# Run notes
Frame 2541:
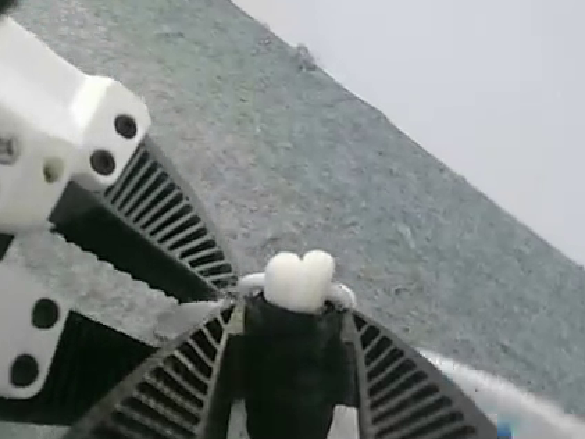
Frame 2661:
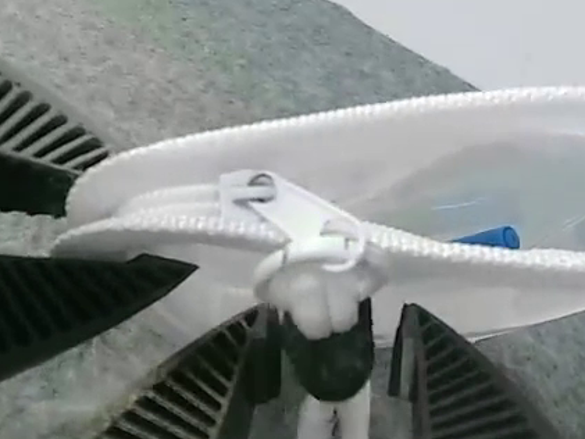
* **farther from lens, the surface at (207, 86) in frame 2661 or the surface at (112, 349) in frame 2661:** The surface at (207, 86) in frame 2661.
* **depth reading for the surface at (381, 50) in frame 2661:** 0.466 meters.
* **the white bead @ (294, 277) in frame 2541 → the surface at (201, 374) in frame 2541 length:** 0.026 meters.
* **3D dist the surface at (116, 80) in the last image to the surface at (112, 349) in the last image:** 0.195 meters.
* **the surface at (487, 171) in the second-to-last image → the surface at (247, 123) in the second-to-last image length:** 0.210 meters.
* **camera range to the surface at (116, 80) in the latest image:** 0.402 meters.
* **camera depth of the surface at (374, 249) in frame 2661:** 0.119 meters.
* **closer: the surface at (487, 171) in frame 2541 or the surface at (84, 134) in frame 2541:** The surface at (84, 134) in frame 2541.
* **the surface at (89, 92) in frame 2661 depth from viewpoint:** 0.392 meters.
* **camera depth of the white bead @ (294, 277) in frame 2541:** 0.123 meters.
